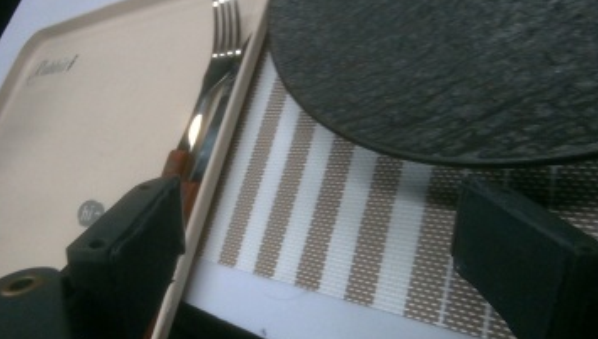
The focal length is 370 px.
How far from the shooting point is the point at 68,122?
30.3cm

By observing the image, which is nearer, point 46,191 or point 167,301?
point 167,301

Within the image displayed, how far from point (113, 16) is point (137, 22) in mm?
44

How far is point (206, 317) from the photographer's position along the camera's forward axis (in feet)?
0.544

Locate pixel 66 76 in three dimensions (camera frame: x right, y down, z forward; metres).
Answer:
(-0.222, -0.089, 0.339)

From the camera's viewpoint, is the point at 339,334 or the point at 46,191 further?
the point at 46,191

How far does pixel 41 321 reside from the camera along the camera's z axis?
5.3 cm

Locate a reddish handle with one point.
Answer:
(182,171)

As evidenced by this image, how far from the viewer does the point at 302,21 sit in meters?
0.175

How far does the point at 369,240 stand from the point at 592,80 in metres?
0.085

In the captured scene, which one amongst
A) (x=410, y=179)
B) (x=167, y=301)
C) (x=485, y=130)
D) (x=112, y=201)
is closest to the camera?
(x=485, y=130)

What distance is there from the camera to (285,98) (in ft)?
0.627

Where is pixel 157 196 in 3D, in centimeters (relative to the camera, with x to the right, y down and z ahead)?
(-3.3, 0.6, 8.4)

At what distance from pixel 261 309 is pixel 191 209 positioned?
0.208 ft

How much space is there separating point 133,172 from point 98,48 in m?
0.164

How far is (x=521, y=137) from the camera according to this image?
0.109 m

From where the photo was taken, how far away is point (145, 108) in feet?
0.827

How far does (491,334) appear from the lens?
11.3 cm
